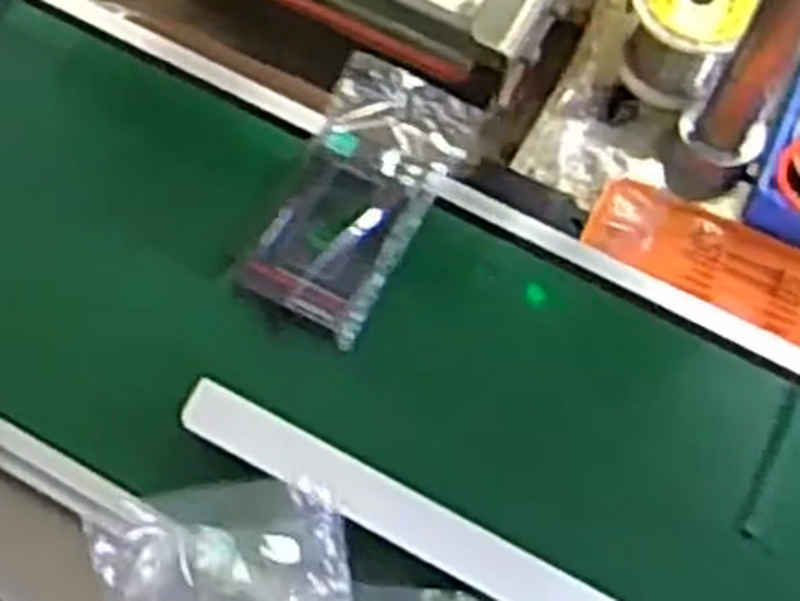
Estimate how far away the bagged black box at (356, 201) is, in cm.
80.4
